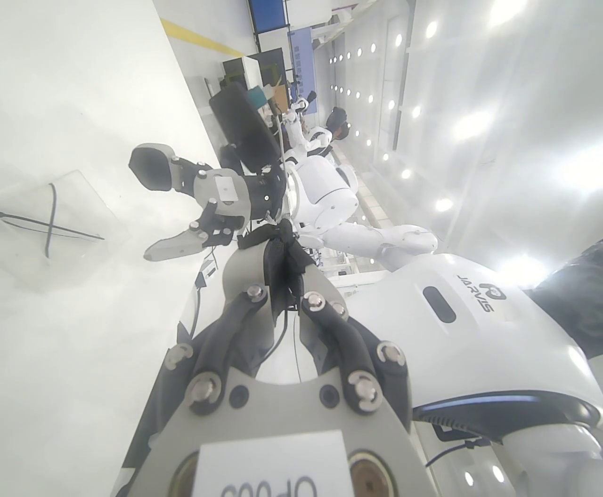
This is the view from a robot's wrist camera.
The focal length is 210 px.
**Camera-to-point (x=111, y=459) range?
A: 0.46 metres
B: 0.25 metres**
B

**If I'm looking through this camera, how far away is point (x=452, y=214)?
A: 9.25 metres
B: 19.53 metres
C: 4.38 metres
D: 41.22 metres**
C

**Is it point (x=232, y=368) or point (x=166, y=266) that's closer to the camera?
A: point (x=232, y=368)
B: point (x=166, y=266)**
A

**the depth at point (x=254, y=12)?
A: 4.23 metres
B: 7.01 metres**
A

